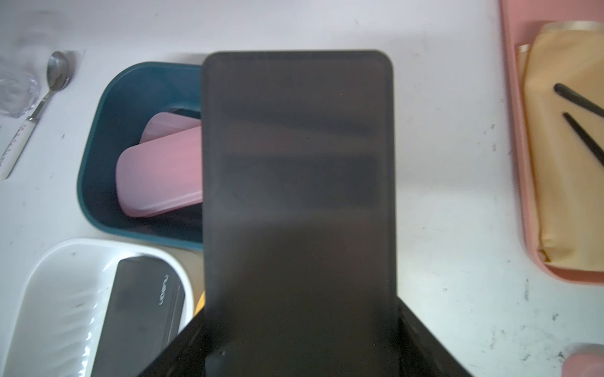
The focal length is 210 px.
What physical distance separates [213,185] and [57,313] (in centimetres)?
28.7

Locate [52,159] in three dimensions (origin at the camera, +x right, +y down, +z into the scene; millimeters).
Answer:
(-332, -33, 280)

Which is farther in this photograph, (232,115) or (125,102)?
(125,102)

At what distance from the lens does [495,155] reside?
0.814ft

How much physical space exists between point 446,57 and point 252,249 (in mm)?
330

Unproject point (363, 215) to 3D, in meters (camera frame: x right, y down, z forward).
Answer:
(0.022, 0.009, 0.076)

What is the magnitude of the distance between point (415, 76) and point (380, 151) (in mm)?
255

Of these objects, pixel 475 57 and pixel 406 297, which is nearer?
pixel 406 297

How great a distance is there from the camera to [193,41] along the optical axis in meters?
0.295

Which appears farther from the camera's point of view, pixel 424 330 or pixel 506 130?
pixel 506 130

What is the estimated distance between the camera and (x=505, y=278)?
0.228 meters

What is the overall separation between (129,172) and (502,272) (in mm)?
416

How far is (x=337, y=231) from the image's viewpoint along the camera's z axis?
2.99 inches

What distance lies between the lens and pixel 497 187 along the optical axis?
243 millimetres

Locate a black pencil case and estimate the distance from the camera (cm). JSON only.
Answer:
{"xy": [298, 169], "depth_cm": 7.6}

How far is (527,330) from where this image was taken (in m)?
0.220

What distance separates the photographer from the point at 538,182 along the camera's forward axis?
0.228m

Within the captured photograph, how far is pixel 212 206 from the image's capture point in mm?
76
